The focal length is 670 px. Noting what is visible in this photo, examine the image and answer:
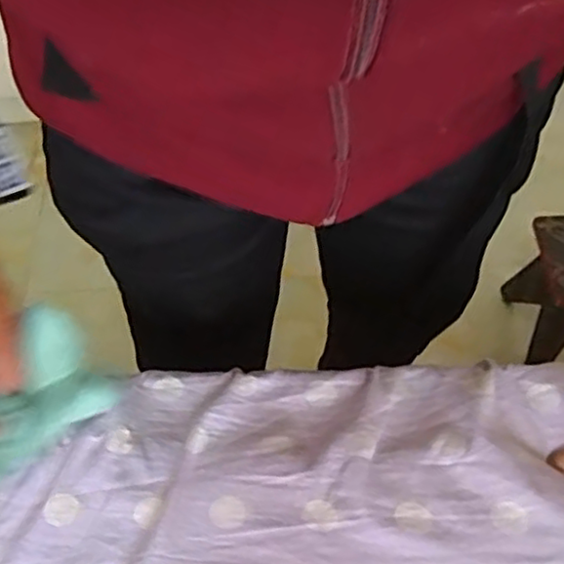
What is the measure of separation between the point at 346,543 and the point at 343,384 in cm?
12.0

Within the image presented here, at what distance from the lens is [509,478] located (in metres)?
0.422

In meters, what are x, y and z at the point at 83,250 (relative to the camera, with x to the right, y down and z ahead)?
(-0.383, -0.056, 1.254)

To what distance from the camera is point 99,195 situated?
0.461 m

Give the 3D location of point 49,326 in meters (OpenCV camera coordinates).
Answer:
(-0.153, 0.030, 0.423)

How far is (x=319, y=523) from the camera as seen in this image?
397 mm

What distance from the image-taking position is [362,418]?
0.450m

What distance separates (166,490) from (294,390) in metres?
0.117

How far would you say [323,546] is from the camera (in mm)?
389

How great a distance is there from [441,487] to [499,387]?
0.096 metres

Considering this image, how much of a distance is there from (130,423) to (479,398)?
236 millimetres

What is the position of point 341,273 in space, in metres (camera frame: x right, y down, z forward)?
(0.057, -0.005, 0.697)

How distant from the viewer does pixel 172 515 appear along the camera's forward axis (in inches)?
15.30

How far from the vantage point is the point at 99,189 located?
1.503 feet

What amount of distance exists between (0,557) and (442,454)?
0.283 metres

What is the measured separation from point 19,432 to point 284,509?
17.5cm

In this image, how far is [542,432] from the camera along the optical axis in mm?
463

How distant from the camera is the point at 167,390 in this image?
467 mm

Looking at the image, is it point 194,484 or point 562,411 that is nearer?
point 194,484
